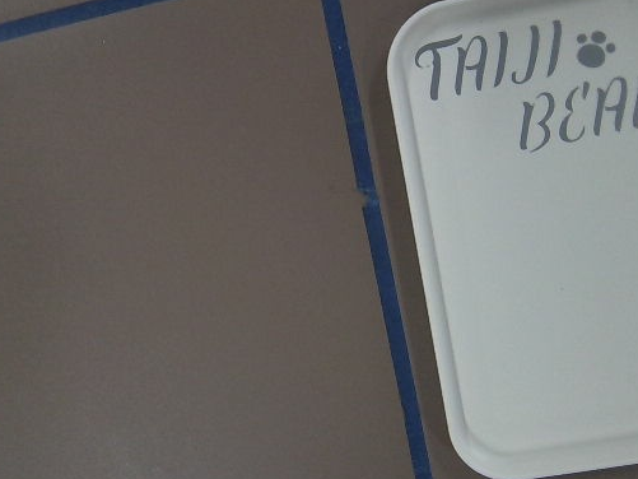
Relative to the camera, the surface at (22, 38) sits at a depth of 13.3in.
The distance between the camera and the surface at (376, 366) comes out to 13.8in.
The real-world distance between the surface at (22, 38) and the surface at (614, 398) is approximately 15.7in.
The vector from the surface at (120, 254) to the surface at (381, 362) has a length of 6.6in.
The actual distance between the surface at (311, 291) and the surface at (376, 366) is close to 2.3in.
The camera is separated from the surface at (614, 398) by 13.5in.
